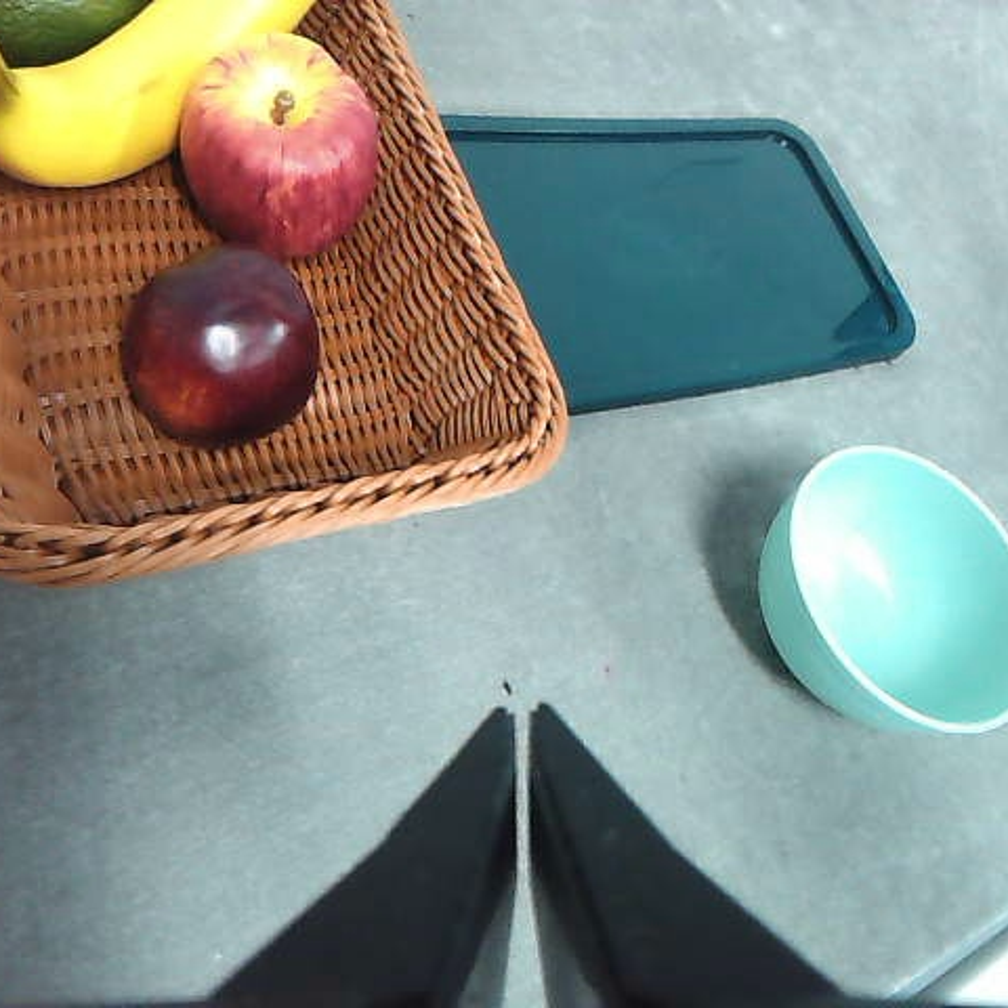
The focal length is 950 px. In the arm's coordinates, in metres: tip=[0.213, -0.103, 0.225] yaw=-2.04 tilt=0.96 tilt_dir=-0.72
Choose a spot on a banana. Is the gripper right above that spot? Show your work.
Banana: pixel (85, 120)
Where the gripper would land: (300, 945)
Offset right in the picture: about -0.111 m
Offset up in the picture: about 0.237 m
Picture right, in the arm's axes = (cos(yaw), sin(yaw)) = (cos(-2.04), sin(-2.04)) = (-0.452, -0.892)
Picture up, in the arm's axes = (-sin(yaw), cos(yaw)) = (0.892, -0.452)
Move = offset right * picture right + offset up * picture up = -0.111 * (-0.452, -0.892) + 0.237 * (0.892, -0.452) = (0.262, -0.008) m
New position = tip + move = (0.213, -0.103) + (0.262, -0.008) = (0.475, -0.111) m
Length of the move = sqrt(0.262^2 + (-0.008)^2) = 0.262 m
Lined up (within 0.02 m)? 0.262 >= 0.02, so no
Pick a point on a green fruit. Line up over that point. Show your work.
Green fruit: pixel (53, 36)
Where the gripper would land: (300, 945)
Offset right in the picture: about -0.132 m
Offset up in the picture: about 0.285 m
Picture right, in the arm's axes = (cos(yaw), sin(yaw)) = (cos(-2.04), sin(-2.04)) = (-0.452, -0.892)
Picture up, in the arm's axes = (-sin(yaw), cos(yaw)) = (0.892, -0.452)
Move = offset right * picture right + offset up * picture up = -0.132 * (-0.452, -0.892) + 0.285 * (0.892, -0.452) = (0.314, -0.011) m
New position = tip + move = (0.213, -0.103) + (0.314, -0.011) = (0.527, -0.114) m
Length of the move = sqrt(0.314^2 + (-0.011)^2) = 0.314 m
Lined up already (within 0.02 m)? 0.314 >= 0.02, so no
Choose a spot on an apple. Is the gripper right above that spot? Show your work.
Apple: pixel (278, 141)
Where the gripper would land: (300, 945)
Offset right in the picture: about -0.049 m
Offset up in the picture: about 0.236 m
Picture right, in the arm's axes = (cos(yaw), sin(yaw)) = (cos(-2.04), sin(-2.04)) = (-0.452, -0.892)
Picture up, in the arm's axes = (-sin(yaw), cos(yaw)) = (0.892, -0.452)
Move = offset right * picture right + offset up * picture up = -0.049 * (-0.452, -0.892) + 0.236 * (0.892, -0.452) = (0.233, -0.063) m
New position = tip + move = (0.213, -0.103) + (0.233, -0.063) = (0.446, -0.166) m
Length of the move = sqrt(0.233^2 + (-0.063)^2) = 0.241 m
Lined up (within 0.02 m)? 0.241 >= 0.02, so no
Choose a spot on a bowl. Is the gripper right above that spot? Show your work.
Bowl: pixel (897, 593)
Where the gripper would land: (300, 945)
Offset right in the picture: about 0.254 m
Offset up in the picture: about 0.158 m
Picture right, in the arm's axes = (cos(yaw), sin(yaw)) = (cos(-2.04), sin(-2.04)) = (-0.452, -0.892)
Picture up, in the arm's axes = (-sin(yaw), cos(yaw)) = (0.892, -0.452)
Move = offset right * picture right + offset up * picture up = 0.254 * (-0.452, -0.892) + 0.158 * (0.892, -0.452) = (0.026, -0.298) m
New position = tip + move = (0.213, -0.103) + (0.026, -0.298) = (0.239, -0.401) m
Length of the move = sqrt(0.026^2 + (-0.298)^2) = 0.299 m
Lined up (within 0.02 m)? 0.299 >= 0.02, so no
